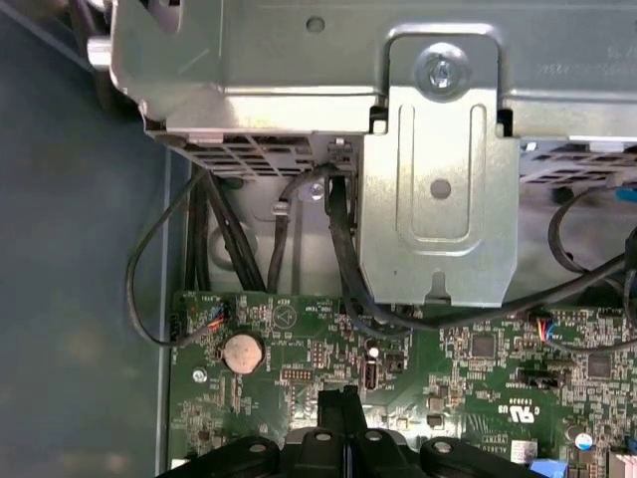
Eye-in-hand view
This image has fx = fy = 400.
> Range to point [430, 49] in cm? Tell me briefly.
Its depth is about 12.3 cm.
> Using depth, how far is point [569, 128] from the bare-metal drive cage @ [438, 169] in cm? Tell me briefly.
The distance is about 4.4 cm.
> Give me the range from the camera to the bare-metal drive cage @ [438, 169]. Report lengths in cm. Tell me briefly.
12.2 cm.
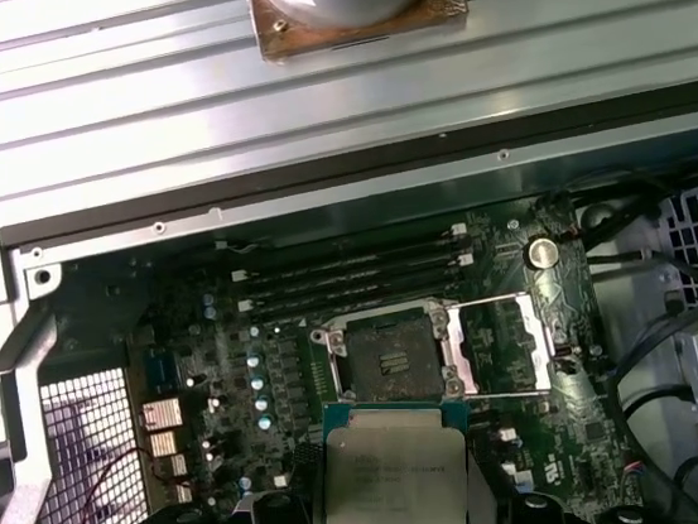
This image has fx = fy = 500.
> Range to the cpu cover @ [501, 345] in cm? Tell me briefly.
Its depth is about 33.3 cm.
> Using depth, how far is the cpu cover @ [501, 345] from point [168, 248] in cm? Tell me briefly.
The distance is about 21.8 cm.
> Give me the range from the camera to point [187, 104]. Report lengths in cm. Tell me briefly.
38.2 cm.
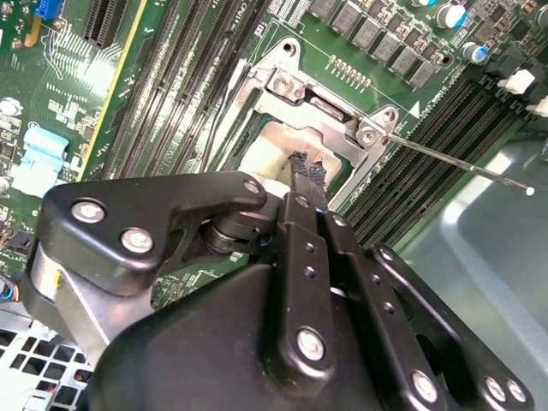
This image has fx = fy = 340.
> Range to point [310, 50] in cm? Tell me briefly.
Its depth is about 14.2 cm.
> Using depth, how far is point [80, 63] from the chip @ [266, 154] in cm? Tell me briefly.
The distance is about 8.7 cm.
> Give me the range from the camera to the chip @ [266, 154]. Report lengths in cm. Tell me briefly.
15.8 cm.
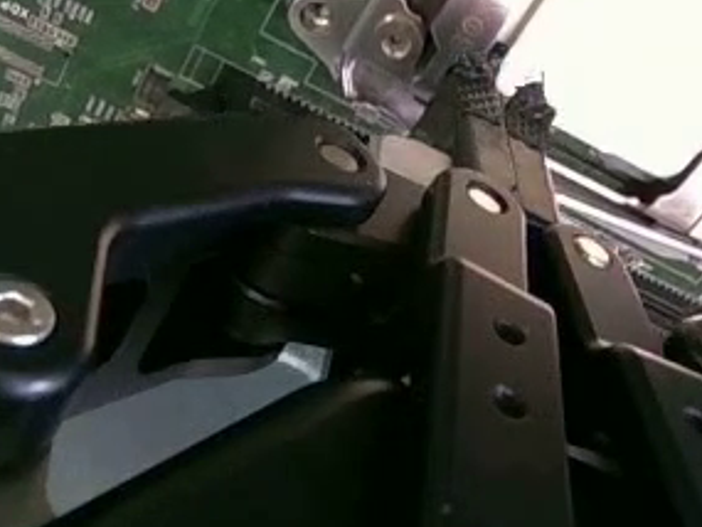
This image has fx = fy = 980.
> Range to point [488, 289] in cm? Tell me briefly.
Its depth is about 9.7 cm.
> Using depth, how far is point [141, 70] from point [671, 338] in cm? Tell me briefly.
The distance is about 10.0 cm.
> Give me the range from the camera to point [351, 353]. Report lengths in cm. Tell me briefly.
11.2 cm.
